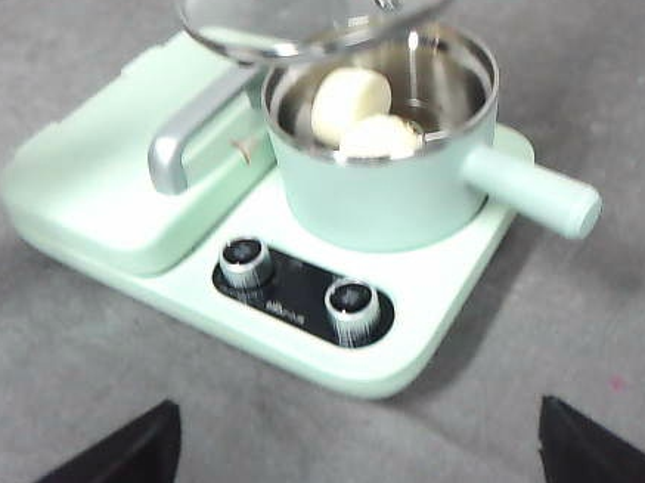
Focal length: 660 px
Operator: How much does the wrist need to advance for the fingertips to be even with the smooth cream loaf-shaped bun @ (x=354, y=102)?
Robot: Roughly 35.8 centimetres.
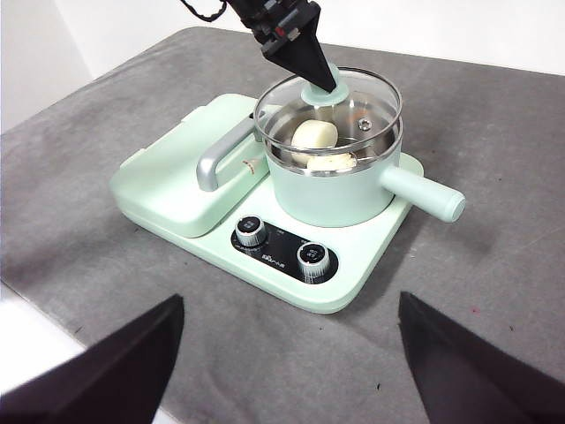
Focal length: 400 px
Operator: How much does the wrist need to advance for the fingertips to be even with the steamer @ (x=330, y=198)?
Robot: Roughly 29.5 centimetres.
